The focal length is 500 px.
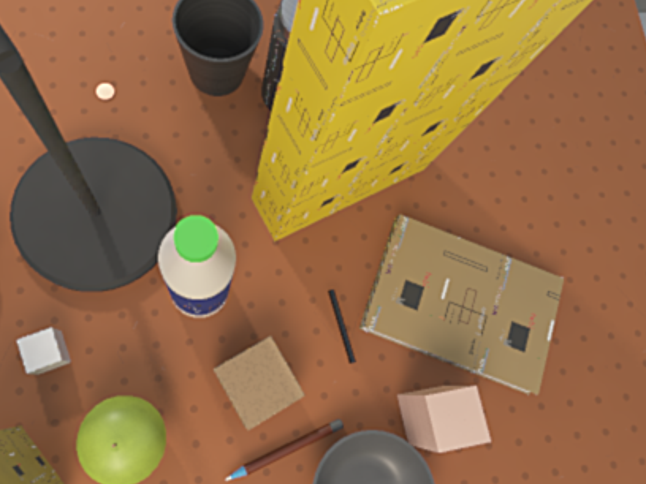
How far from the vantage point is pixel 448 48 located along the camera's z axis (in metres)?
0.30

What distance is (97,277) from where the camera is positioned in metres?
0.46

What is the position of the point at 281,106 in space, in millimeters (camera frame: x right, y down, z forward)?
(-31, -94, 354)

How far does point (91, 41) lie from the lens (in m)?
0.55

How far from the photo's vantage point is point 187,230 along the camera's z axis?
328mm

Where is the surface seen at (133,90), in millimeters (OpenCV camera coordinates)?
(-211, -167, 541)

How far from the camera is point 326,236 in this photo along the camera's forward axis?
543mm

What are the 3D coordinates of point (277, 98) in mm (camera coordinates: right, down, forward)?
(-33, -99, 353)

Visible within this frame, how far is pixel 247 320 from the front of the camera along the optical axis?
0.50m

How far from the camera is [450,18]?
0.26m

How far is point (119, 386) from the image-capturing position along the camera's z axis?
45.1 cm

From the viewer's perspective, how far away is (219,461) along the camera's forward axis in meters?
0.45
